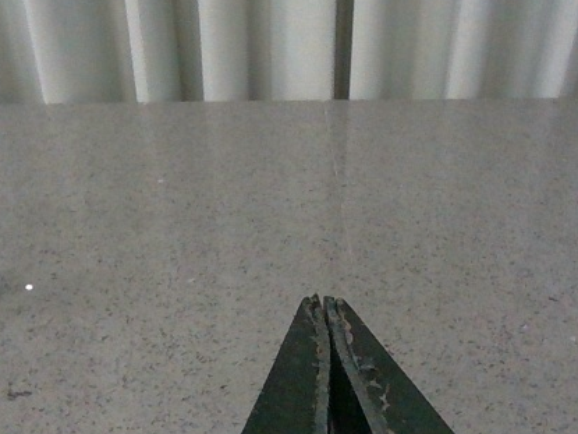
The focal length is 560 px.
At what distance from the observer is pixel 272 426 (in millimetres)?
69

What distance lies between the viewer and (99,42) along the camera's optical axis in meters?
0.667

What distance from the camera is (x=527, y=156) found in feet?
1.770

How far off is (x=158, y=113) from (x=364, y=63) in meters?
0.251

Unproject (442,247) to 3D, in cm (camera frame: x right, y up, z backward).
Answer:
(11.0, -2.2, -41.0)

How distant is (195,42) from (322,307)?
2.050 ft

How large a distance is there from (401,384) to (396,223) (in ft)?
1.199

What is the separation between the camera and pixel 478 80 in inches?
26.51

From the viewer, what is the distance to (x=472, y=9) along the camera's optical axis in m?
0.626

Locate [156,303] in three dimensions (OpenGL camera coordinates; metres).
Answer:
(-0.085, -0.055, -0.352)

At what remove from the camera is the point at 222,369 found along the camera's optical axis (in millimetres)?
308

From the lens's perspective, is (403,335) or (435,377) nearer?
(435,377)

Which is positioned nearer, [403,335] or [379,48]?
[403,335]

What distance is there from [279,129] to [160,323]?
0.998ft

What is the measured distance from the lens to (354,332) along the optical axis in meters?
0.088

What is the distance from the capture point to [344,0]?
642 millimetres

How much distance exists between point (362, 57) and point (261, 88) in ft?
0.442

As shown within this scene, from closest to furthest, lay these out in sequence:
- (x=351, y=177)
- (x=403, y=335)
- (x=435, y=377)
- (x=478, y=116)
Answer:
(x=435, y=377) < (x=403, y=335) < (x=351, y=177) < (x=478, y=116)

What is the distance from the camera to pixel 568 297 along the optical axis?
0.366 metres

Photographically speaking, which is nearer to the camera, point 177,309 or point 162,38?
point 177,309

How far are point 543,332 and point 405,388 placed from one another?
29.9 cm

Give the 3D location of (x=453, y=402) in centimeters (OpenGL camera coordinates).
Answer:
(8.4, -9.5, -29.3)

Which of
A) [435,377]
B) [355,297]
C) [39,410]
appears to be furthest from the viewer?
[355,297]
